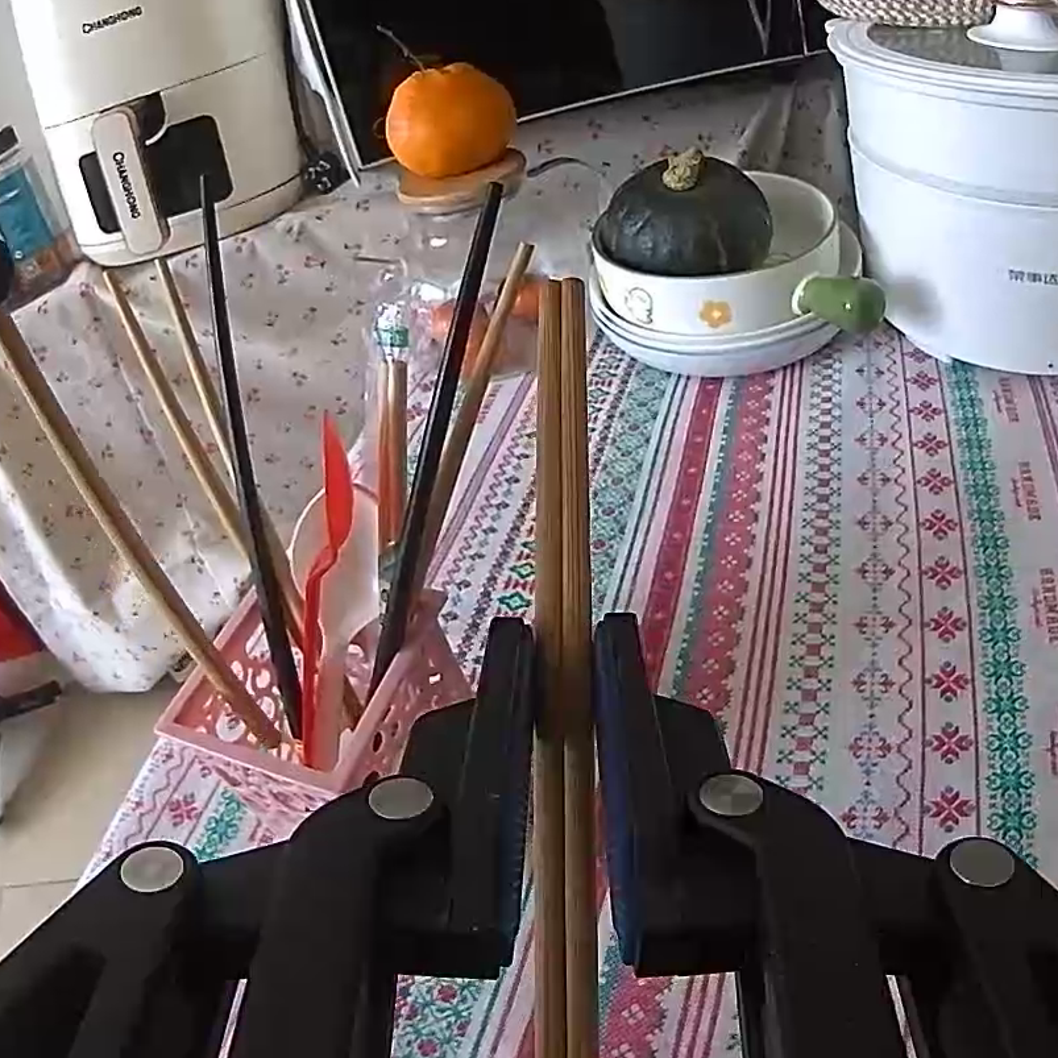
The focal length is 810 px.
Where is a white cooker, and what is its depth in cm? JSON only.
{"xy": [1012, 152], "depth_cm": 32.7}
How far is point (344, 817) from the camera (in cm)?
7.5
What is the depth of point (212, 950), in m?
0.061
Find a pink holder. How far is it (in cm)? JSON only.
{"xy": [427, 675], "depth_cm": 24.7}
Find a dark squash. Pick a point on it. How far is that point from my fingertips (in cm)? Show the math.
Where the fingertips would meet: at (575, 657), depth ≈ 12.9 cm
Dark squash: at (691, 211), depth ≈ 44.0 cm
Ahead = object depth − fingertip depth = 44.0 − 12.9 = 31.1 cm
Right of the fingertips ≈ 6.8 cm
Down from the fingertips ≈ -16.1 cm
Distance = √(ahead² + right² + down²) = √(31.1² + 6.8² + (-16.1)²) = 35.7 cm
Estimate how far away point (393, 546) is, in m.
0.229
